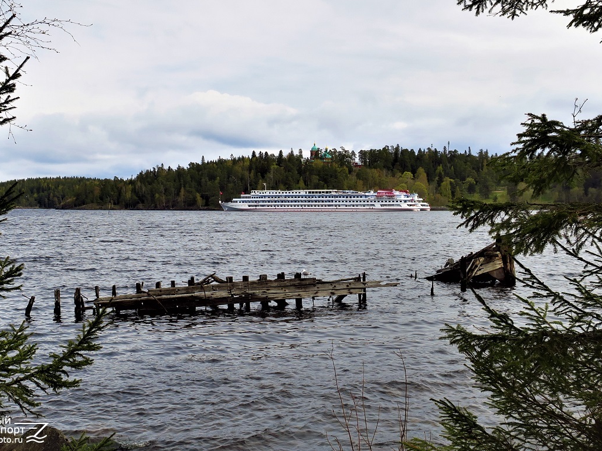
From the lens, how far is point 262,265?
35864mm

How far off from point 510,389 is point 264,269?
30.1m

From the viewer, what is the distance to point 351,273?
30.6 metres

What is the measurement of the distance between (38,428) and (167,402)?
3622mm

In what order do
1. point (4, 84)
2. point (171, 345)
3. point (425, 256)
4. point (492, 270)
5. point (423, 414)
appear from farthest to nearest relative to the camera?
point (425, 256) > point (492, 270) > point (171, 345) > point (423, 414) > point (4, 84)

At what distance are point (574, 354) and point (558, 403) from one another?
608 millimetres

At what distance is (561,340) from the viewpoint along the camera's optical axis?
12.3ft

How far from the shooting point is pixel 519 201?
4.34 meters

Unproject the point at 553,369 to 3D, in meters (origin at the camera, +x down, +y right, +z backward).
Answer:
(1.14, 2.00, -3.83)

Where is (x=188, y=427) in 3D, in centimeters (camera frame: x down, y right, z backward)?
(406, -226, -982)

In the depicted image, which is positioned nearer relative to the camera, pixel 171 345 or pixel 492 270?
pixel 171 345

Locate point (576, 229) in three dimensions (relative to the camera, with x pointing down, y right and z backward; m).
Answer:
(0.03, 2.04, -3.57)

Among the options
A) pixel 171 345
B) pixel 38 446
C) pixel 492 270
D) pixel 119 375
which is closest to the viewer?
pixel 38 446

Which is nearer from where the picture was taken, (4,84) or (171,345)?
(4,84)

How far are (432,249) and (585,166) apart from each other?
46340mm

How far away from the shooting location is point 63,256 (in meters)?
42.9

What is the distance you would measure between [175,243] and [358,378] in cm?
4520

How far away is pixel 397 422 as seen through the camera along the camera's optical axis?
1012cm

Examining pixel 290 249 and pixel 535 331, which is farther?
pixel 290 249

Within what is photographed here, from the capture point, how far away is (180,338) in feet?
53.6

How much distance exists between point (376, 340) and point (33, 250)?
43857 millimetres

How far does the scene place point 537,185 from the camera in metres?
4.24

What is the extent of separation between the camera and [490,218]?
408cm
